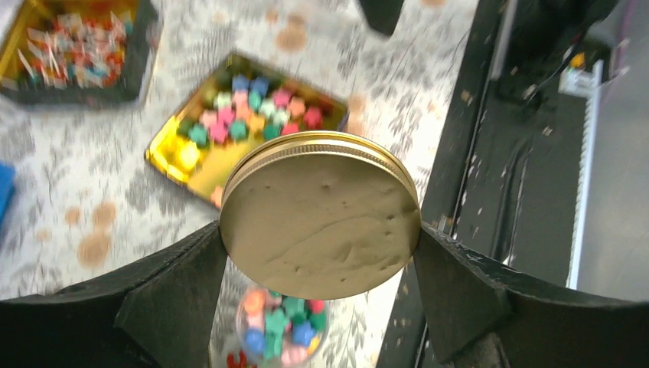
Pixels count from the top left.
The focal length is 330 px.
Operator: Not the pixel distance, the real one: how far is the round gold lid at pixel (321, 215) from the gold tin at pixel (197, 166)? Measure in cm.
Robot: 31.8 centimetres
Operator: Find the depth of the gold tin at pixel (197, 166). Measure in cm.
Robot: 39.9 centimetres
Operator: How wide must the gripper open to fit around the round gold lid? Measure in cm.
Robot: 7.5 centimetres
